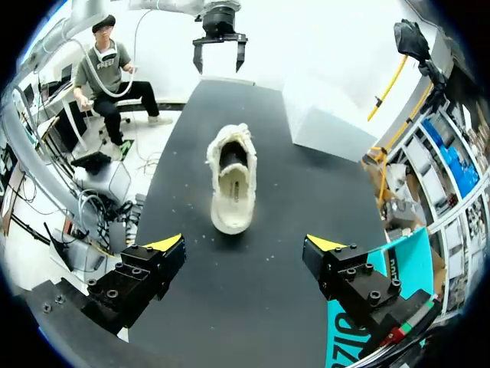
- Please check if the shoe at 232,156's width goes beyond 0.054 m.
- yes
